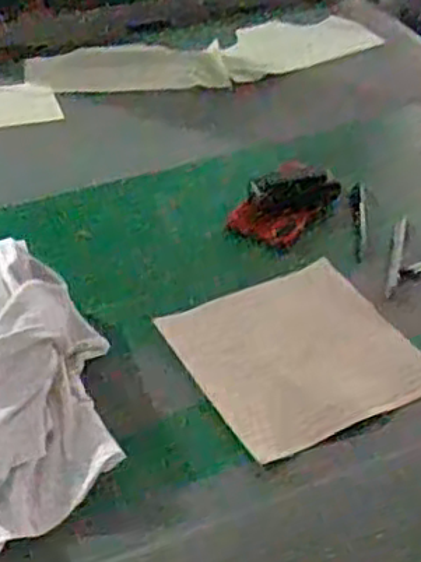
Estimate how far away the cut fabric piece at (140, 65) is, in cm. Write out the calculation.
Edge pixels: (23, 73), (224, 64)
Physical size ≈ 30.7 cm
Size in the image = √((224 - 23)² + (73 - 64)²) = 201 px
Focal length ≈ 830 px
Depth = focal length × physical size / size in the image = 830 × 30.7 / 201 = 126.8 cm
